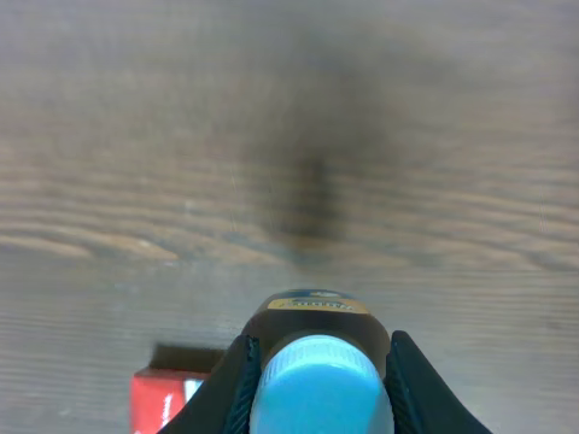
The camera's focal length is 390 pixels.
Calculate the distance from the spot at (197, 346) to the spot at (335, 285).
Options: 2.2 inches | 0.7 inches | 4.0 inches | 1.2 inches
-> 4.0 inches
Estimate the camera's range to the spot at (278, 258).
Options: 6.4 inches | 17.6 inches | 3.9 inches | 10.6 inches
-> 10.6 inches
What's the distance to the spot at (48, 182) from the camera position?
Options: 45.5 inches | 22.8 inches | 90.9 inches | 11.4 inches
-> 11.4 inches
